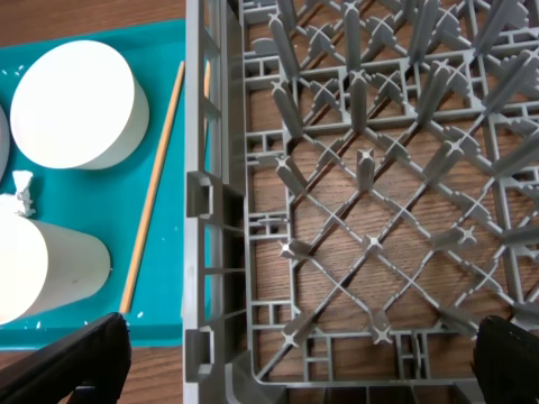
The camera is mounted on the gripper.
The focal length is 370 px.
Since the dish rack at column 504, row 84 won't move, the wooden chopstick at column 136, row 262 must go to the right in the image to meet it.
Vertical direction of the dish rack at column 504, row 84 from the wooden chopstick at column 136, row 262 in the frame: up
